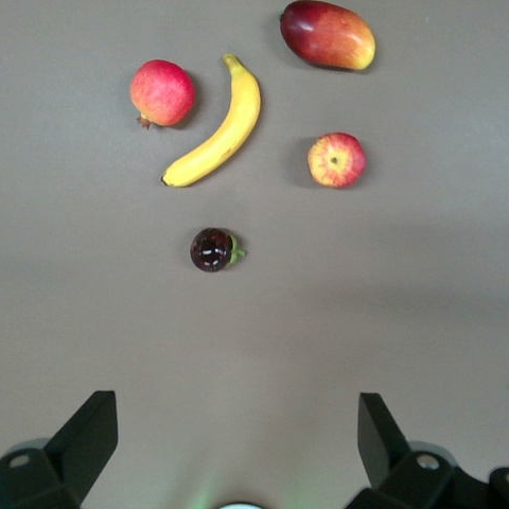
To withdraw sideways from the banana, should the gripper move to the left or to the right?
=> Right.
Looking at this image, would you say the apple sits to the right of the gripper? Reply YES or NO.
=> YES.
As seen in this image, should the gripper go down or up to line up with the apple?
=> Up.
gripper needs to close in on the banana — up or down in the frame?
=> Up.
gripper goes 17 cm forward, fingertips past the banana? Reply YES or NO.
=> NO.
